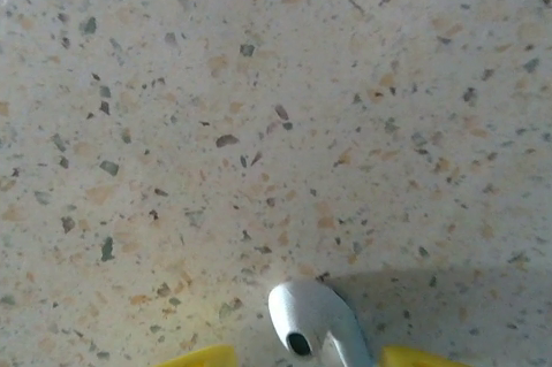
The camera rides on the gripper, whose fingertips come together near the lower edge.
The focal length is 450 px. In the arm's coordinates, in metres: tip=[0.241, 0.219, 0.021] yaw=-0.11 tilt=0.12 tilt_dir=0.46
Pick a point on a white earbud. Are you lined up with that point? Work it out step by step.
White earbud: at (307, 310)
Where the gripper would land: (306, 361)
Error right in the picture ≈ 0.001 m
Error up in the picture ≈ 0.010 m
Picture right, in the arm's axes = (cos(yaw), sin(yaw)) = (cos(-0.11), sin(-0.11)) = (0.994, -0.110)
Picture up, in the arm's axes = (-sin(yaw), cos(yaw)) = (0.110, 0.994)
Move = error right × picture right + error up × picture up = 0.001 × (0.994, -0.110) + 0.010 × (0.110, 0.994) = (0.002, 0.010) m
Target = tip + move = (0.241, 0.219) + (0.002, 0.010) = (0.243, 0.229) m
Length of the move = √(0.002² + 0.010²) = 0.010 m
Lined up (within 0.02 m)? 0.010 < 0.02, so yes
